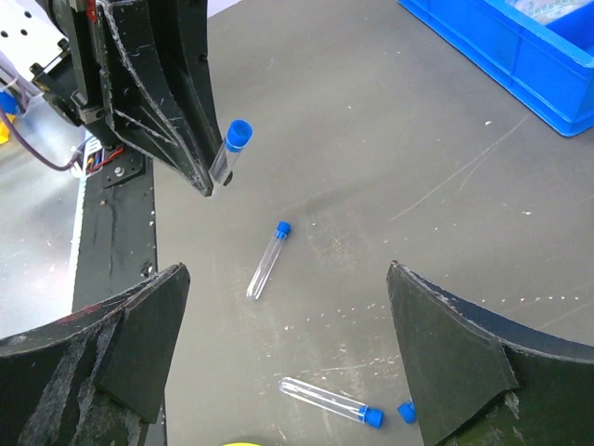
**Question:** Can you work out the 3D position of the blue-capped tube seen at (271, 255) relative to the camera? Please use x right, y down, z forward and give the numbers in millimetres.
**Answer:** (-27, 30, 383)

